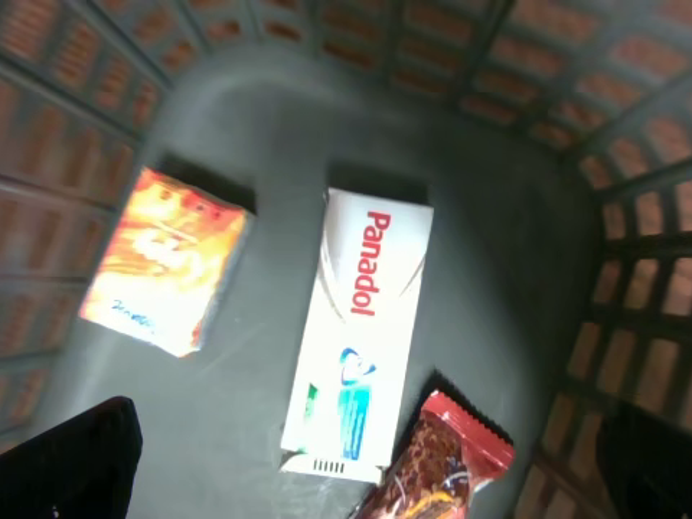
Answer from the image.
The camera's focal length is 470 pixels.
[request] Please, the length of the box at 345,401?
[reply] I'd put the box at 345,401 at 13.5 cm.
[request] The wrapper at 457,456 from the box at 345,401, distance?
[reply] My estimate is 5.9 cm.
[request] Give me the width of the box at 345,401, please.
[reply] 5.0 cm
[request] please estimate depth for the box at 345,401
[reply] That's 22.3 cm.
